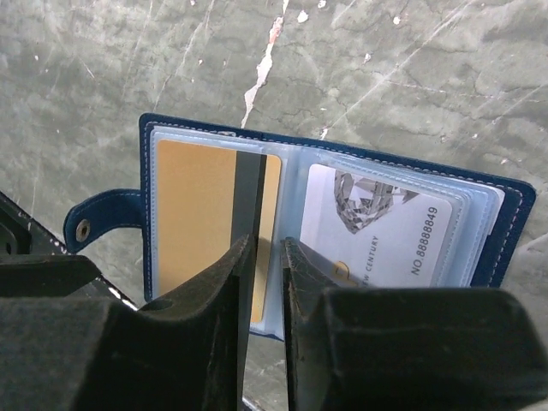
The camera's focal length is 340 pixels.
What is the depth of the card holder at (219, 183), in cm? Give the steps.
Actual span ≈ 17.4 cm
Opposite edges: (95, 196), (501, 280)
Span in pixels = sqrt((501 - 95)^2 + (280 - 196)^2) = 415 px
Depth = focal length * actual span / span in pixels = 340 * 17.4 / 415 = 14.3 cm
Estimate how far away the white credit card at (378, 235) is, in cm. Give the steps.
Actual span ≈ 5.4 cm
Opposite edges: (303, 215), (439, 252)
Span in pixels = sqrt((439 - 303)^2 + (252 - 215)^2) = 141 px
Depth = focal length * actual span / span in pixels = 340 * 5.4 / 141 = 13.0 cm
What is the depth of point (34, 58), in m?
0.20
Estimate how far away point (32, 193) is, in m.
0.24
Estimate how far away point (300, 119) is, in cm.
14.1
